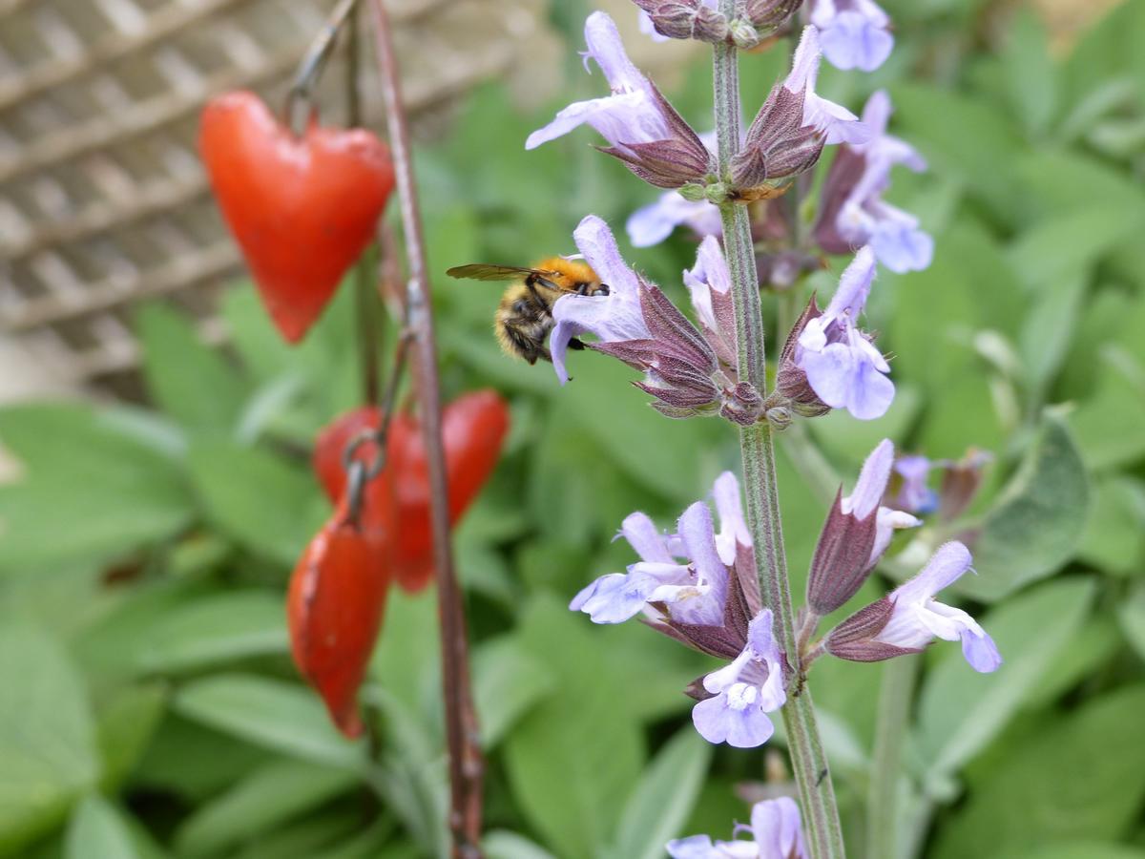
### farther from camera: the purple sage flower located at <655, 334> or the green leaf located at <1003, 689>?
The green leaf

